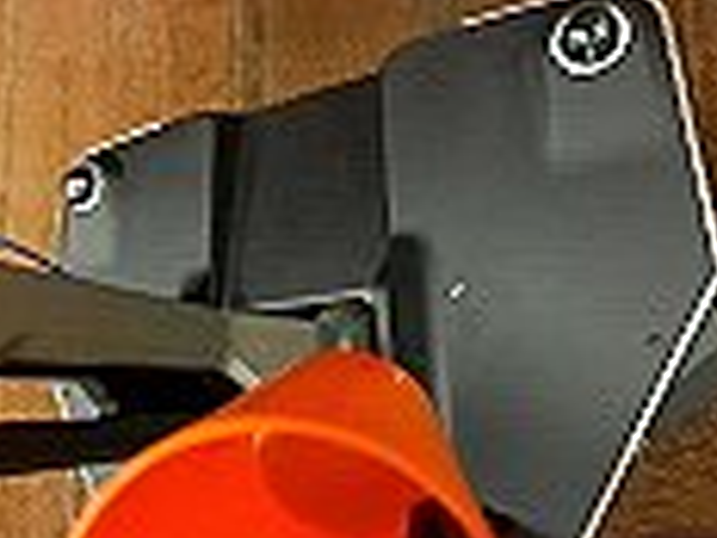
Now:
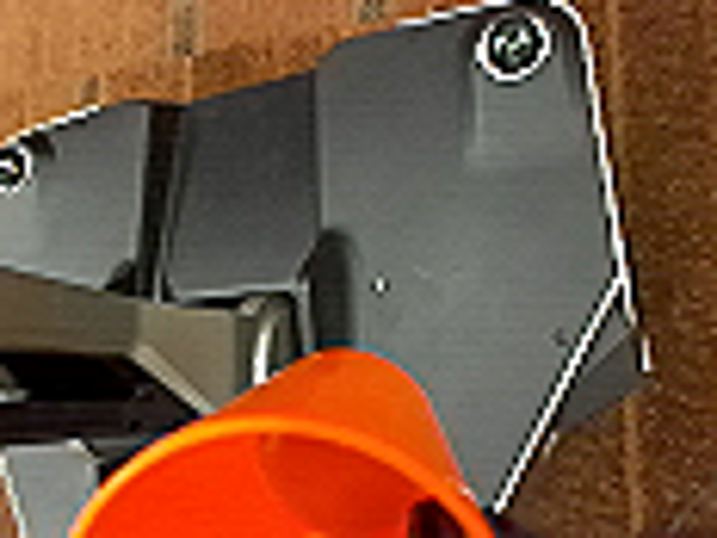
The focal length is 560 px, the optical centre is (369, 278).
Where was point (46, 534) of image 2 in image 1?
hidden
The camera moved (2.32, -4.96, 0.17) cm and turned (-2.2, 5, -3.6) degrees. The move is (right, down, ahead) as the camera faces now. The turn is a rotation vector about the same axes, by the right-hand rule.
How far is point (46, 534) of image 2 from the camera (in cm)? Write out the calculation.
Match in image 1: hidden, so can't triangulate
Estimated depth ≈ 53.3 cm
